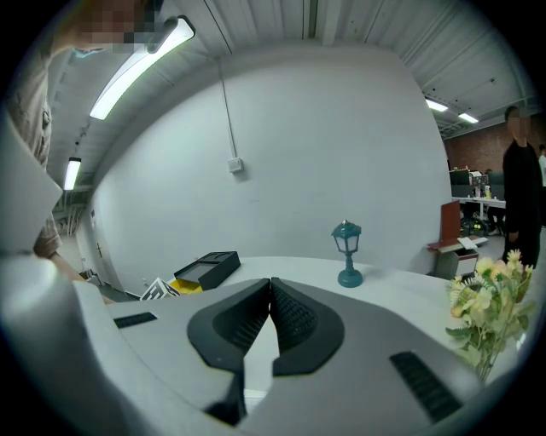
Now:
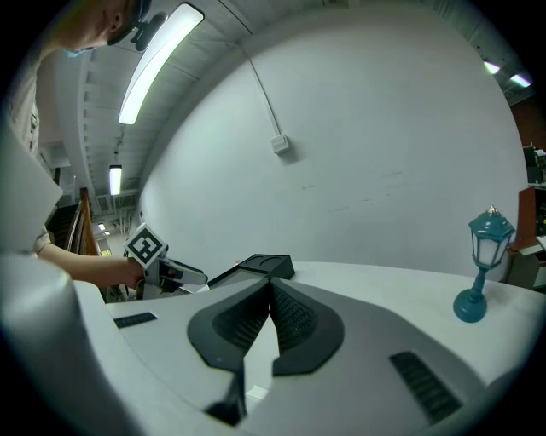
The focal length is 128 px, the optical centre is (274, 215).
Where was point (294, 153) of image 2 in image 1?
[246, 173]
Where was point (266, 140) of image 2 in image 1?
[224, 160]
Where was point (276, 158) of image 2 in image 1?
[231, 176]
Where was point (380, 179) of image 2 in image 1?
[307, 197]
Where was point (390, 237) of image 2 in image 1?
[315, 239]
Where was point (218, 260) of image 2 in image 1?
[175, 262]
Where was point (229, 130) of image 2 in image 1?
[193, 144]
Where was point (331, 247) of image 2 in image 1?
[271, 247]
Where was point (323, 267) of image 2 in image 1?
[261, 260]
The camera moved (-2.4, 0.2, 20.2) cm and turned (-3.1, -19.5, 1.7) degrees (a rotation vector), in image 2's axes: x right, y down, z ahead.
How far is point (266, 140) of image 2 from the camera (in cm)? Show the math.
Same point in image 1: (224, 160)
Lens distortion: too large to triangulate
Estimated depth ≈ 69.9 cm
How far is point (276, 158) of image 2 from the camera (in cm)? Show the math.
Same point in image 1: (231, 176)
Lens distortion: small
Corrected for the turn = (231, 176) rotated by (3.1, 19.5, -1.7) degrees = (275, 171)
Disparity in y = 171 − 158 = 13 px
Pixels from centre = 171 − 215 = -44 px
Depth = (focal length × move down − pixels from centre × move ahead) / disparity = (128 × 0.2 − (-44) × 20.2) / 13 = (25.6 − (-888.8)) / 13 = 914.4 / 13 = 70.3 cm
